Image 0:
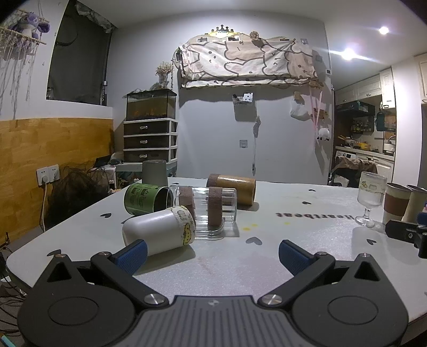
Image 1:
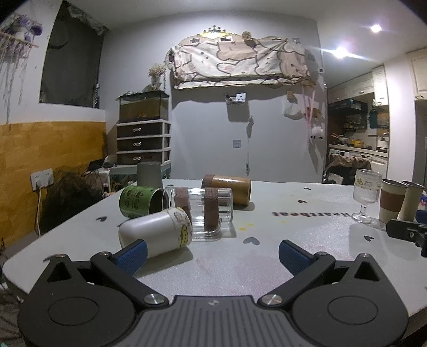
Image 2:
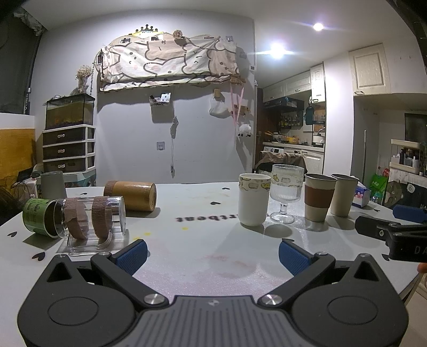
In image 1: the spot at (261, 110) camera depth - 125.2 centimeters
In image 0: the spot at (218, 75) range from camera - 117.5 centimeters
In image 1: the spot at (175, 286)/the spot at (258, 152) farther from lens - The spot at (258, 152)
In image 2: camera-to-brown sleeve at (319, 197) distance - 40.4 centimeters
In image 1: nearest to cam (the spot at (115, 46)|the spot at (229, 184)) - The spot at (229, 184)
